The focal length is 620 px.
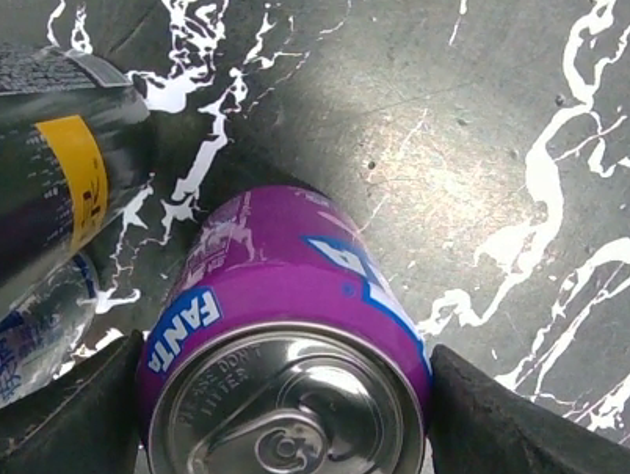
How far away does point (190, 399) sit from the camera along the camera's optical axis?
0.11 meters

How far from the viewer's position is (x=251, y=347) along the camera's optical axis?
0.11 meters

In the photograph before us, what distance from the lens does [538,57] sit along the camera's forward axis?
0.708 ft

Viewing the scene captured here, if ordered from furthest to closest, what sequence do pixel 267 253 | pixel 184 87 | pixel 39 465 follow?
pixel 184 87, pixel 267 253, pixel 39 465

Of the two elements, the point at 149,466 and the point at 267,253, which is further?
the point at 267,253

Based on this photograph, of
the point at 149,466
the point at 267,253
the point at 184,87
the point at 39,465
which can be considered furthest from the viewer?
the point at 184,87

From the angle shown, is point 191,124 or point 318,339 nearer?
point 318,339

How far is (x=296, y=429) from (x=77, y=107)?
0.08 meters

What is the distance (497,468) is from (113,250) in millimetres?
177

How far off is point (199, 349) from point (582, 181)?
0.17 metres

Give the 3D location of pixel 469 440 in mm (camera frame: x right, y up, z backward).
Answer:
(22, -29, -86)

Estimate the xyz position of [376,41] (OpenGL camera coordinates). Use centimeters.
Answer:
(2.1, 6.5, -21.1)

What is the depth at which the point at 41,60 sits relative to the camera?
14.1cm

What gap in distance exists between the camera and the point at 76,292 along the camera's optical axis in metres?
0.20

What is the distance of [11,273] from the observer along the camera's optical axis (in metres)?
0.10

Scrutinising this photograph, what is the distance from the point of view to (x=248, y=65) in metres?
0.21

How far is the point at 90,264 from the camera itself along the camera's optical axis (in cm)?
21.4

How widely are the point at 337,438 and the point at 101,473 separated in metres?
0.05

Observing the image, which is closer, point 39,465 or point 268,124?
point 39,465

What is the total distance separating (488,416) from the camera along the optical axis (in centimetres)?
9.4

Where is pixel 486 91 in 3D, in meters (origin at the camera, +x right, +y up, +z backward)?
(0.059, 0.050, -0.217)

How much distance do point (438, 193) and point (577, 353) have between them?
0.287 feet
